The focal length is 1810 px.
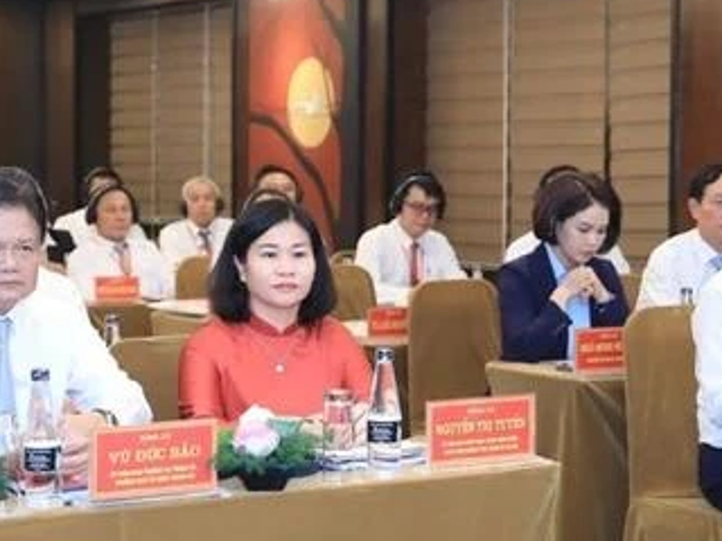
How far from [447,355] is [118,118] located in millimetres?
7866

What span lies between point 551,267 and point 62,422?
266cm

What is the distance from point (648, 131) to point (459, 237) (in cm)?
178

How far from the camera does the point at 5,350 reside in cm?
350

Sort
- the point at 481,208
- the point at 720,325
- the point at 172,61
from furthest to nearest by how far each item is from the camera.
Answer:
the point at 172,61, the point at 481,208, the point at 720,325

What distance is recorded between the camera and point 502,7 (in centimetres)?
1034

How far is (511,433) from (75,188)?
36.1 ft

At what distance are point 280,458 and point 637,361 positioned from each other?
2.01m

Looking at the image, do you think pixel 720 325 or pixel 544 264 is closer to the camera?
pixel 720 325

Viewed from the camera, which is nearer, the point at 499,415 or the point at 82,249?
the point at 499,415

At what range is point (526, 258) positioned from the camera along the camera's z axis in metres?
5.59

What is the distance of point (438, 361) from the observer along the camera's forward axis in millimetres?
6497

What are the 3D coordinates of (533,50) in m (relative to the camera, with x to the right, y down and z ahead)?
(0.96, -1.23, 10.16)

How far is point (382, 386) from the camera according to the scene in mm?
3439

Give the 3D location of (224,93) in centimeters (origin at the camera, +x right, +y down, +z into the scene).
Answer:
(-96, -124, 1268)

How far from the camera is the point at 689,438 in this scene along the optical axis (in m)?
4.91

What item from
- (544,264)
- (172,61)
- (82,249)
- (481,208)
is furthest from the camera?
(172,61)

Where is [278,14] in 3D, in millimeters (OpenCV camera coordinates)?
(-524, -1629, 11544)

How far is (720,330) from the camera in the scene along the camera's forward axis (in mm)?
4523

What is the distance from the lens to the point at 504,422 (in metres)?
3.41

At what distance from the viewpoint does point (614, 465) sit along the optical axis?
5184 mm

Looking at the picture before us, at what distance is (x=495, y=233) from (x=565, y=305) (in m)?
5.09

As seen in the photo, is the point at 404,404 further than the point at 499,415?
Yes
